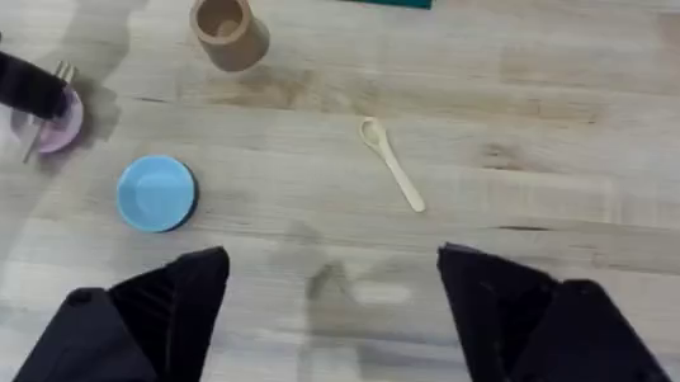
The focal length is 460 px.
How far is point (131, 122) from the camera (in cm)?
48.9
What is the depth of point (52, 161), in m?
0.486
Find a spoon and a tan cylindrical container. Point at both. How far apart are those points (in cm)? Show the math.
Spoon: at (371, 131), depth ≈ 47.6 cm
Tan cylindrical container: at (232, 33), depth ≈ 43.5 cm
Gap in the image plane ≈ 15.7 cm
Depth gap = 47.6 − 43.5 = 4.1 cm
Distance = √(gap in the image plane² + depth gap²) = √(15.7² + 4.1²) = 16.2 cm
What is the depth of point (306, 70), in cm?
49.0
